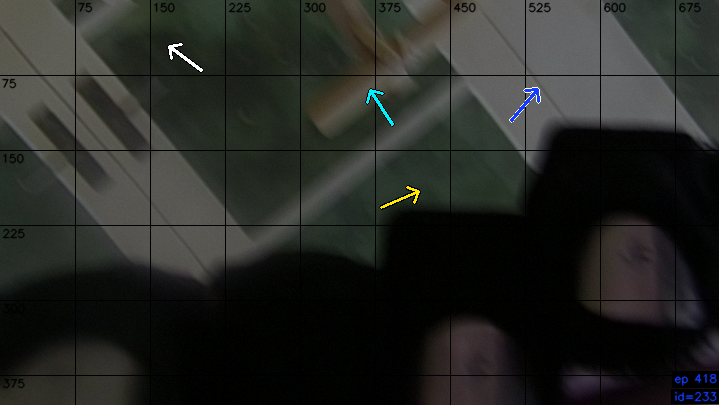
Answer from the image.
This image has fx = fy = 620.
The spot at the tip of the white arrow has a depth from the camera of 49 cm.
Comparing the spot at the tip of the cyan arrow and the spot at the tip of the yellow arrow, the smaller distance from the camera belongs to the spot at the tip of the cyan arrow.
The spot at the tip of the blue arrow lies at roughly 49 cm from the camera.
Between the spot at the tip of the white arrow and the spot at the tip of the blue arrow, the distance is 29 cm.
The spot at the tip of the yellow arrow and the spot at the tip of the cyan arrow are 24 cm apart.
